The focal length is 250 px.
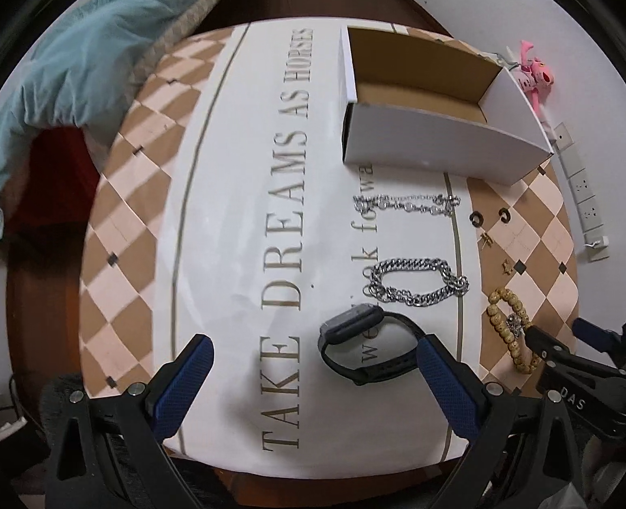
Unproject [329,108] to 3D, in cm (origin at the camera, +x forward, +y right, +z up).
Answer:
(20.8, 1.5, 14.0)

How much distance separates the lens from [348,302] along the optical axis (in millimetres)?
171

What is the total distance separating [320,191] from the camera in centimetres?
18.9

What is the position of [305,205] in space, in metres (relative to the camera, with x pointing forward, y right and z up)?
(0.186, -0.005, 0.037)

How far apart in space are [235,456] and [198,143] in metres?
0.279

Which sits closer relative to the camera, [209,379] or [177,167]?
[209,379]

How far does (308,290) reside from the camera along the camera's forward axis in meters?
0.173

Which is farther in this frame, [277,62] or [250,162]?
[277,62]

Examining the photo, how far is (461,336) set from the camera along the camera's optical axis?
0.532 feet

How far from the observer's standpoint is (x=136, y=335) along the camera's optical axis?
166 millimetres

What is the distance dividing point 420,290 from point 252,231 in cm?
13.2

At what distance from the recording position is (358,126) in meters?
0.147

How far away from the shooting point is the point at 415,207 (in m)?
0.183

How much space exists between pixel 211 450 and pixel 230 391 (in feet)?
0.209

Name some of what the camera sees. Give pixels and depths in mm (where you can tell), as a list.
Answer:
- black watch [364, 345]: 164 mm
- blue duvet [69, 68]
- thin silver chain [405, 203]
- wooden bead bracelet [511, 329]
- thick silver chain bracelet [418, 286]
- open white cardboard box [434, 142]: 153 mm

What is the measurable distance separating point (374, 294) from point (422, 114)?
0.126m

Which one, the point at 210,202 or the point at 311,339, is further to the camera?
the point at 210,202

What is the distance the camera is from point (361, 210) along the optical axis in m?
0.184
